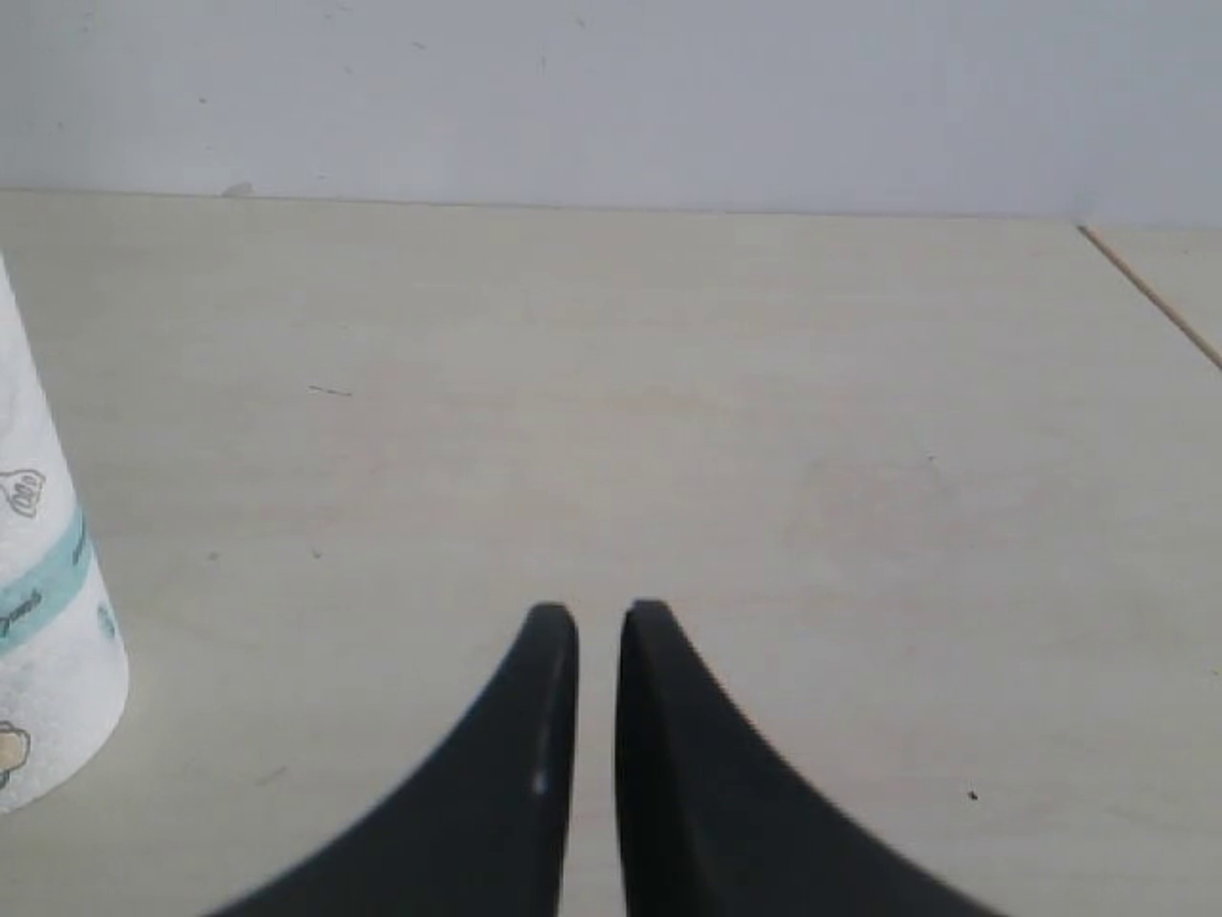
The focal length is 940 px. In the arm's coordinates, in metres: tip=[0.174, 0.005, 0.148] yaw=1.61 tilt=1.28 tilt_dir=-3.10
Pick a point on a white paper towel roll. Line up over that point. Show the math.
White paper towel roll: pixel (39, 614)
Going straight down, the gripper lands: below the picture
Offset right in the picture ≈ -0.154 m
Offset up in the picture ≈ 0.102 m
Picture right, in the arm's axes = (cos(yaw), sin(yaw)) = (cos(1.61), sin(1.61)) = (-0.039, 0.999)
Picture up, in the arm's axes = (-sin(yaw), cos(yaw)) = (-0.999, -0.039)
Move = offset right × picture right + offset up × picture up = -0.154 × (-0.039, 0.999) + 0.102 × (-0.999, -0.039) = (-0.096, -0.158) m
New position = tip + move = (0.174, 0.005) + (-0.096, -0.158) = (0.078, -0.153) m
Distance to move = √((-0.096)² + (-0.158)²) = 0.185 m
Lined up to begin with (within 0.02 m)? 0.185 ≥ 0.02, so no
